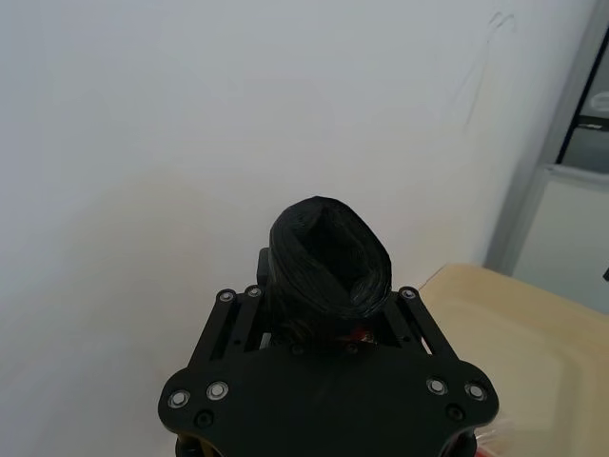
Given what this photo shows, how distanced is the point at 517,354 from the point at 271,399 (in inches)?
23.08

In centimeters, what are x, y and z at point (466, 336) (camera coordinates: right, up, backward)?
(26.6, -17.5, -60.8)

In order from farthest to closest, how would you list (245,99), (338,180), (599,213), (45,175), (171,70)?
(599,213) → (338,180) → (245,99) → (171,70) → (45,175)

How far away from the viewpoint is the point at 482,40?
0.425 m

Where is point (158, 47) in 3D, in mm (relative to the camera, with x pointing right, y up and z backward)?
(-59, 74, -152)

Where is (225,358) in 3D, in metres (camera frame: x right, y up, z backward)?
(-0.026, -0.043, -0.125)

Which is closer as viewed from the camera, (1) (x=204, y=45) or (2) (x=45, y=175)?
(2) (x=45, y=175)

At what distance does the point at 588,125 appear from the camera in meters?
0.915

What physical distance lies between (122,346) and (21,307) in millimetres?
53

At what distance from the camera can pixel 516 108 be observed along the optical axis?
0.640m

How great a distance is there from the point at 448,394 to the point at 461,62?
0.391 meters

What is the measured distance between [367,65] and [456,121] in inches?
9.02

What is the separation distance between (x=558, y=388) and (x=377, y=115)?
0.479 metres

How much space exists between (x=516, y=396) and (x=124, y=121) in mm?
574

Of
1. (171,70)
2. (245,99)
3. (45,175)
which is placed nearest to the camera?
(45,175)

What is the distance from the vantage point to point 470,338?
23.84 inches

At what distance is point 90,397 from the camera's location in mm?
179

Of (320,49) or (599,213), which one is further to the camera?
(599,213)

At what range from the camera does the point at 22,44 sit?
0.117 metres

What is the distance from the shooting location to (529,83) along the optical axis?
650 millimetres

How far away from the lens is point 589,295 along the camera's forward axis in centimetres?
83.1

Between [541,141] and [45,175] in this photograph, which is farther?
[541,141]

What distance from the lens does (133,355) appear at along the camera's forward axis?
0.624 feet
